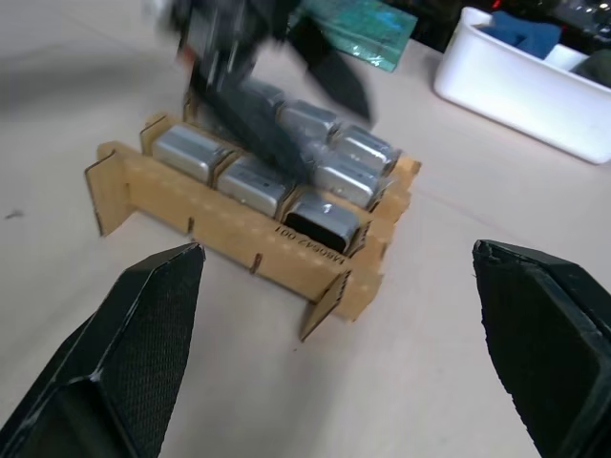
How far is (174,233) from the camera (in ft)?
0.801

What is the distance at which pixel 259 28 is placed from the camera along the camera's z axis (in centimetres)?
17.9

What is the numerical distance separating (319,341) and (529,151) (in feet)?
1.317

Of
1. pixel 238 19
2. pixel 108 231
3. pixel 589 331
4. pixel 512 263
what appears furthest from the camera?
pixel 108 231

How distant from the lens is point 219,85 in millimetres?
184

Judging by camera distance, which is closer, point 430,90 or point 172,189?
point 172,189

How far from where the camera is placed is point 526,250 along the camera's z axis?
0.277 feet

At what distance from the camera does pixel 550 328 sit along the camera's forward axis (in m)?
0.066

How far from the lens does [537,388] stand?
69 mm

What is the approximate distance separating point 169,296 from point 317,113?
24.3cm

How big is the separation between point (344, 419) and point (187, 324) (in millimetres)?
137

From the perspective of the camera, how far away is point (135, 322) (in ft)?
0.210

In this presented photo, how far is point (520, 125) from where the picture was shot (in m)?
0.475

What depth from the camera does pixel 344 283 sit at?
0.194 metres

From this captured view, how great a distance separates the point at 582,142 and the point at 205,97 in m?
0.487

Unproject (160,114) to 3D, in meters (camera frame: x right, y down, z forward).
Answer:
(-0.089, -0.072, 0.241)

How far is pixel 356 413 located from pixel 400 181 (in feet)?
0.522

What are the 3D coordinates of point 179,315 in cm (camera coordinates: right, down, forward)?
(-2.7, 2.0, 8.4)

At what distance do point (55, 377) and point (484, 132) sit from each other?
50.8cm

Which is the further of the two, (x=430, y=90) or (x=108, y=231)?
(x=430, y=90)

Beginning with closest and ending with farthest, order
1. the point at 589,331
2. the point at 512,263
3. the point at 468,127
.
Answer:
the point at 589,331
the point at 512,263
the point at 468,127

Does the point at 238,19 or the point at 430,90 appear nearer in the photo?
the point at 238,19

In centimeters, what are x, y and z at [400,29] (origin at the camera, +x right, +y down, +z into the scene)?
(14.1, -27.9, 52.9)
